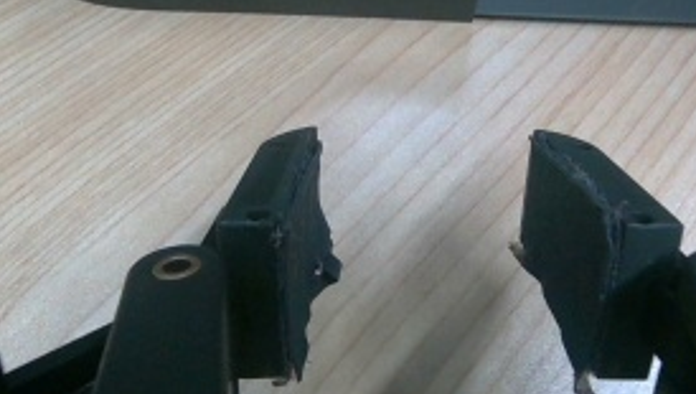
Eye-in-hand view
> I'd like to know how much farther the spot at pixel x=506, y=242 is than the spot at pixel x=615, y=313 from where the camera is.
[A] 0.078 m [B] 0.050 m
B
> From this vantage point, how far off is the spot at pixel x=105, y=146?
[A] 0.064 m [B] 0.015 m [C] 0.031 m [D] 0.133 m
D
> For the spot at pixel x=313, y=204 and the spot at pixel x=641, y=31, whose distance to the camera is larger?
[A] the spot at pixel x=313, y=204 [B] the spot at pixel x=641, y=31
B
> The spot at pixel x=638, y=390 is how far from the camera?
[A] 0.106 m [B] 0.695 m [C] 0.198 m [D] 0.371 m
A
